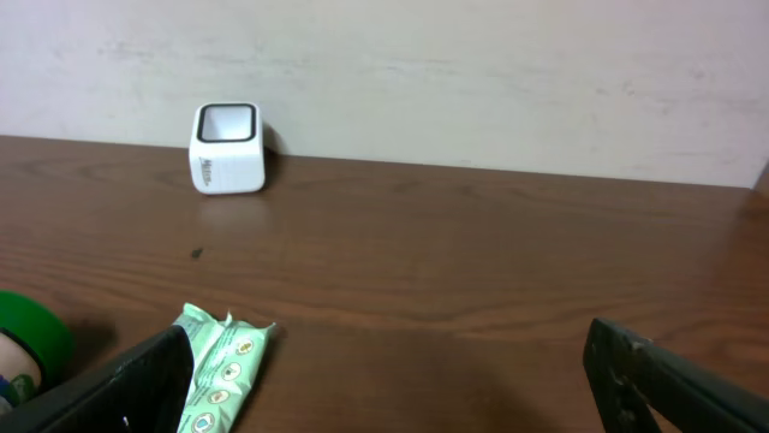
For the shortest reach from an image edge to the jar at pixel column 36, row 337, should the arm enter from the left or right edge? Left.
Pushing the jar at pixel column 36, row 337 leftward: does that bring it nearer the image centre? No.
